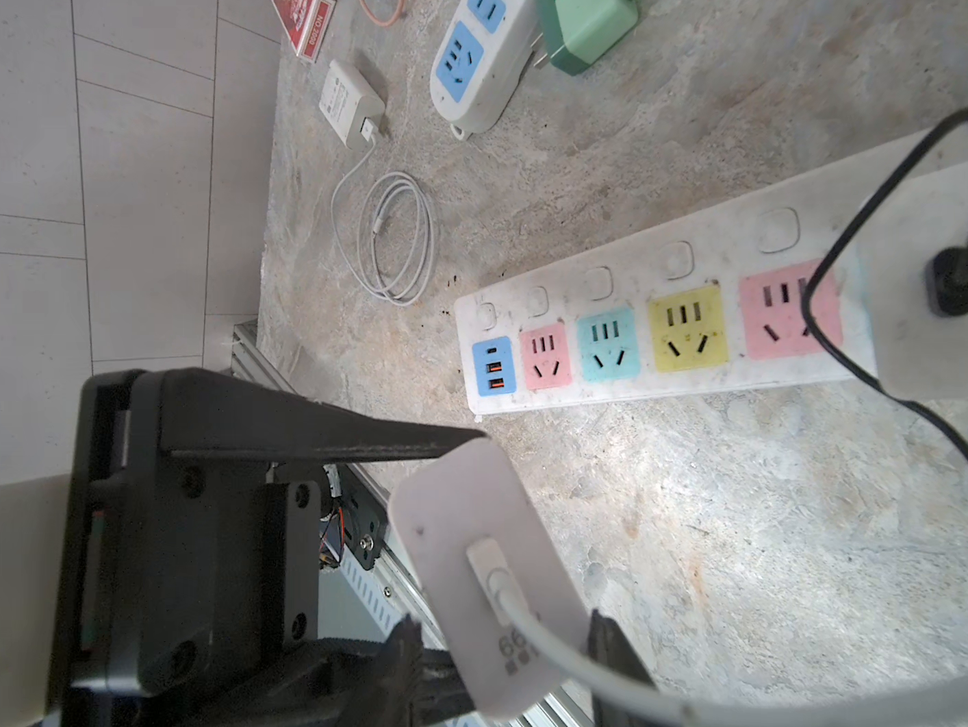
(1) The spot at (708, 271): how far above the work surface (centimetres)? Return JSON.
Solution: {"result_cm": 3.0}
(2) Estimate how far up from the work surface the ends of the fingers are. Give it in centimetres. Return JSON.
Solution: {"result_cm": 19.0}
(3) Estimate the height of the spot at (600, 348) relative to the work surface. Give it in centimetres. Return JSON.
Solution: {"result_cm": 3.1}
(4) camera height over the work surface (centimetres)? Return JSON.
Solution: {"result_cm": 25.6}
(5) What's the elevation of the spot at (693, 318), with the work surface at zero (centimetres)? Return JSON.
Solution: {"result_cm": 3.0}
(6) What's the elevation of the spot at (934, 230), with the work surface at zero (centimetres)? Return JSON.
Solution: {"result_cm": 8.8}
